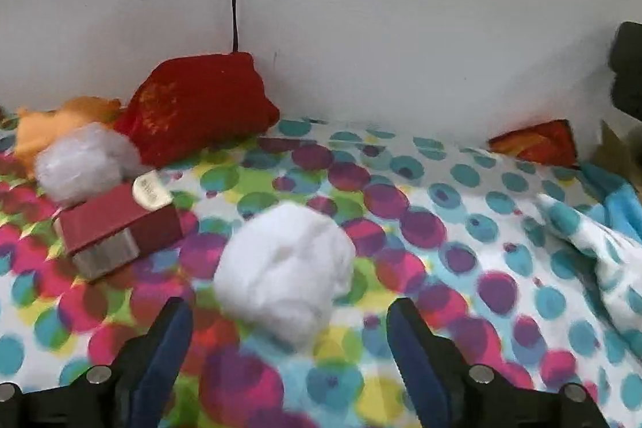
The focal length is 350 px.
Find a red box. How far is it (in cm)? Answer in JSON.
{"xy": [118, 225], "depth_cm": 15.3}
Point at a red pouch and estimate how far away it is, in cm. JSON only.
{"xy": [192, 104], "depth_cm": 20.3}
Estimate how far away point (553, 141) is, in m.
0.229
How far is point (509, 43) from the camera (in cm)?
19.8
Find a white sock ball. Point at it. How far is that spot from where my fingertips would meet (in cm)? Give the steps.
Where the fingertips would meet: pixel (295, 303), depth ≈ 12.9 cm
White sock ball: pixel (287, 274), depth ≈ 12.3 cm
Ahead = object depth − fingertip depth = 12.3 − 12.9 = -0.6 cm
Right of the fingertips ≈ -0.3 cm
Down from the fingertips ≈ -1.2 cm
Straight-line distance = √(ahead² + right² + down²) = √((-0.6)² + (-0.3)² + (-1.2)²) = 1.4 cm
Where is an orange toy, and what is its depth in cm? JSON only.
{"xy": [60, 122], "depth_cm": 19.3}
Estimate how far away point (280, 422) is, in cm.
12.2
